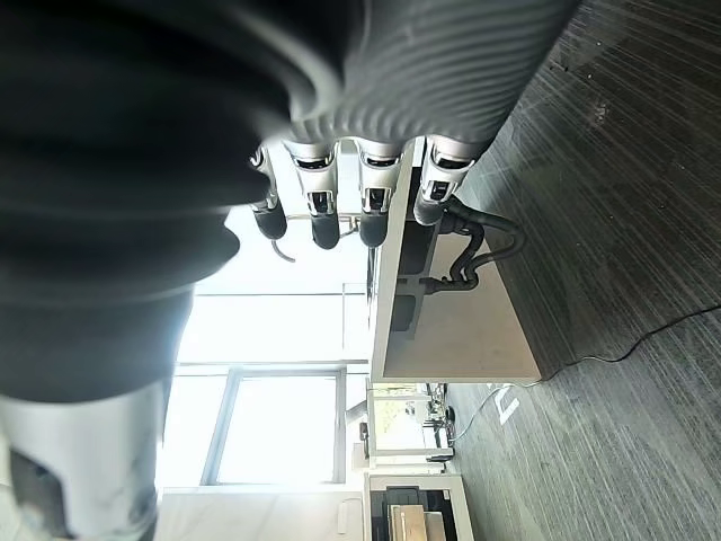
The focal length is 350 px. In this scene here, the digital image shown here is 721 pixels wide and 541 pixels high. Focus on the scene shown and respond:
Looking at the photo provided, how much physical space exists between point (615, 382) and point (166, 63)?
1274 mm

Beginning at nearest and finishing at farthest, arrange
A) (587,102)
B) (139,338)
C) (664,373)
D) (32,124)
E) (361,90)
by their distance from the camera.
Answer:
(32,124) → (139,338) → (361,90) → (664,373) → (587,102)

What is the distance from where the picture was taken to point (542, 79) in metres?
1.355

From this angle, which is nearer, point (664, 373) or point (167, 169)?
point (167, 169)

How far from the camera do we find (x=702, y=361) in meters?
0.750

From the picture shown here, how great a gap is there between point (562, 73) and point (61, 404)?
5.275ft

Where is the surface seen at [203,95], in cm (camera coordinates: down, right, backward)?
(-3.8, -2.8, -7.1)

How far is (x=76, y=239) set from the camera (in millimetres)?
70

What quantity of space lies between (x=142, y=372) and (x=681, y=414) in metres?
1.105

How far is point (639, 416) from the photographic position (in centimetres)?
92.3

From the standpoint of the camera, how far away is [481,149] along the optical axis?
179mm

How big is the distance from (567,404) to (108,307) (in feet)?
4.831

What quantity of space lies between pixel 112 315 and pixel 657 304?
1.128 metres

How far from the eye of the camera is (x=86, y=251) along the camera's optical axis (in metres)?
0.072

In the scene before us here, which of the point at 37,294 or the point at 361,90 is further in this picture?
the point at 361,90

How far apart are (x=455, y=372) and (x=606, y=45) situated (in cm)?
114.9

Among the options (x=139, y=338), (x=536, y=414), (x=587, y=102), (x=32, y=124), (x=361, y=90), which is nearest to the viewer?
(x=32, y=124)

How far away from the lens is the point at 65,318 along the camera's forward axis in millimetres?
80

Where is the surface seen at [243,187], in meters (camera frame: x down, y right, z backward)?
(-0.024, -0.024, -0.086)

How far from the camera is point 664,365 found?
2.783ft

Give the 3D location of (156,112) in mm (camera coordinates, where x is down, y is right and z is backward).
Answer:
(-33, -36, -68)

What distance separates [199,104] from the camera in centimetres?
7.2

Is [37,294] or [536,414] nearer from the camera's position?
[37,294]
